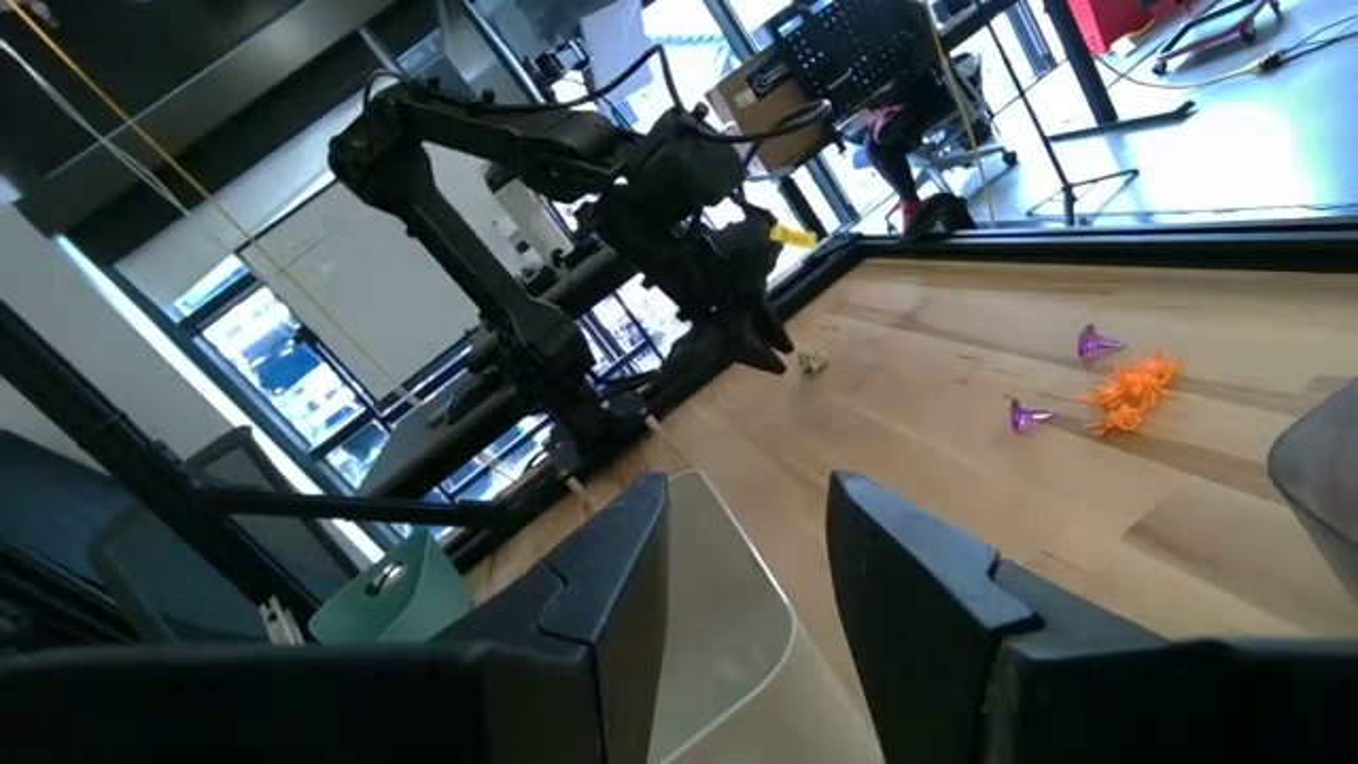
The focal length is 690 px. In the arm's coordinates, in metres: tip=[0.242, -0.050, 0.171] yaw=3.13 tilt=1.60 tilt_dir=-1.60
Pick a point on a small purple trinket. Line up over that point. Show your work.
Small purple trinket: pixel (1025, 417)
Spot straight below the gripper: below the picture
Gap right in the picture ~ 0.096 m
Gap up in the picture ~ 0.267 m
Picture right, in the arm's axes = (cos(yaw), sin(yaw)) = (cos(3.13), sin(3.13)) = (-1.000, 0.012)
Picture up, in the arm's axes = (-sin(yaw), cos(yaw)) = (-0.012, -1.000)
Move = gap right * picture right + gap up * picture up = 0.096 * (-1.000, 0.012) + 0.267 * (-0.012, -1.000) = (-0.099, -0.266) m
Goal = tip + move = (0.242, -0.050) + (-0.099, -0.266) = (0.143, -0.316) m
Length of the move = sqrt((-0.099)**2 + (-0.266)**2) = 0.284 m
Already lined up (within 0.02 m)? 0.284 >= 0.02, so no
